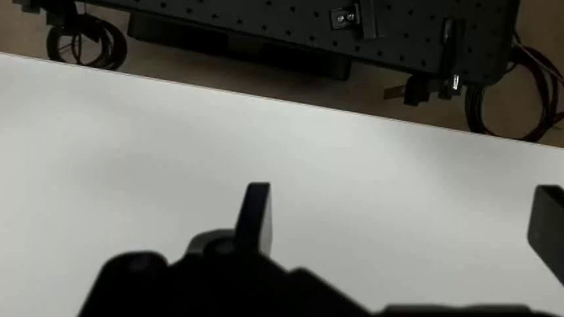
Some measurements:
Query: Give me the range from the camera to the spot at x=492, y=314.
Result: Looks like 95 mm.
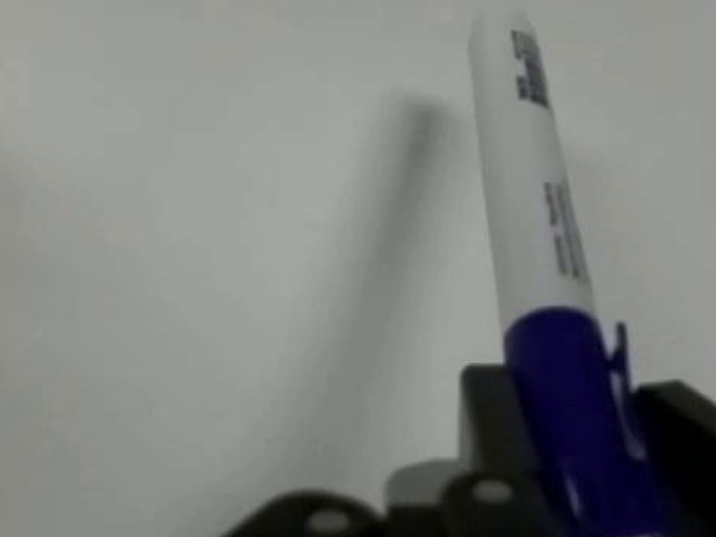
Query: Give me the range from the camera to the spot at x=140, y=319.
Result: Looks like 251 mm.
